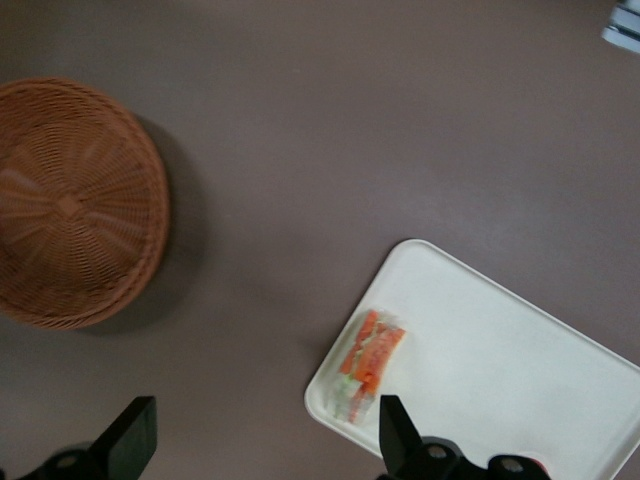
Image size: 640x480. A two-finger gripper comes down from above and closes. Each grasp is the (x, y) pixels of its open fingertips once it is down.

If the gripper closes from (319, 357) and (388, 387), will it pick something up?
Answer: Yes

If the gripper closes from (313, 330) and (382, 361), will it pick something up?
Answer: No

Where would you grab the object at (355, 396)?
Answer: [[321, 368], [385, 403]]

